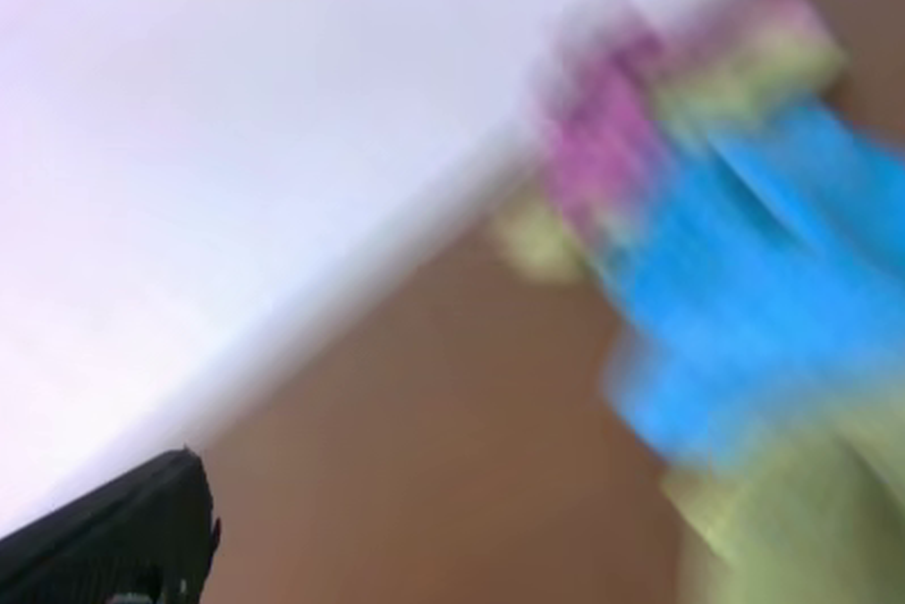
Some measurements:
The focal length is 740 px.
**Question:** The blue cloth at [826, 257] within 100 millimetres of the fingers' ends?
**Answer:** no

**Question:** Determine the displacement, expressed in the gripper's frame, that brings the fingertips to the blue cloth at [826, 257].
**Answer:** 104 millimetres to the right, 55 millimetres down, 185 millimetres forward

